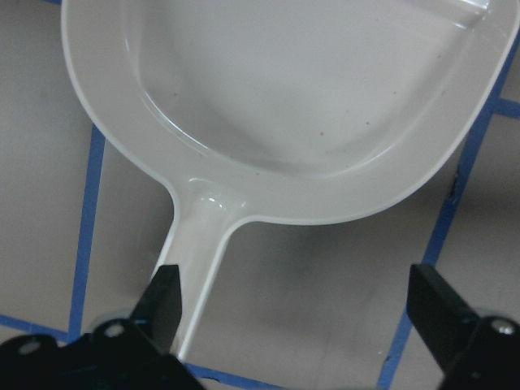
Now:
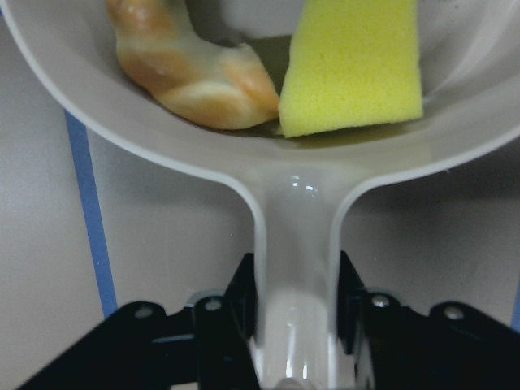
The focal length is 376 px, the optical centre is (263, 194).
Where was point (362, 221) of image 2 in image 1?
[309, 243]
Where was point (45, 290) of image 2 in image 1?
[49, 230]
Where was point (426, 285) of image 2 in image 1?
[345, 306]
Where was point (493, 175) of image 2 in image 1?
[413, 236]
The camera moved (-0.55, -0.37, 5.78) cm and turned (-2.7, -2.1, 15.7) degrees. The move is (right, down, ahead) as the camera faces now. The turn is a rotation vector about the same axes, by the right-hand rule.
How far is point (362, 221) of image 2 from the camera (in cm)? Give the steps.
In image 1: (309, 243)
Lens distortion: small
Without the rotation = (309, 243) rotated by (2.7, 2.1, -15.7) degrees = (332, 209)
Parallax in x = 332 - 362 = -30 px
Pixels from centre = 332 - 263 = 69 px
Depth = (focal length * move right - pixels from centre * move ahead) / parallax = (376 * (-0.55) - 69 * 5.78) / (-30) = (-206.8 - 398.82) / (-30) = -605.62 / (-30) = 20.2 cm
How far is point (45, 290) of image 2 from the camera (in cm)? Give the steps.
In image 1: (49, 230)
Lens distortion: small
Without the rotation = (49, 230) rotated by (2.7, 2.1, -15.7) degrees = (83, 265)
Parallax in x = 83 - 45 = 38 px
Pixels from centre = 83 - 263 = -180 px
Depth = (focal length * move right - pixels from centre * move ahead) / parallax = (376 * (-0.55) - (-180) * 5.78) / 38 = (-206.8 - (-1040.4)) / 38 = 833.6 / 38 = 21.9 cm
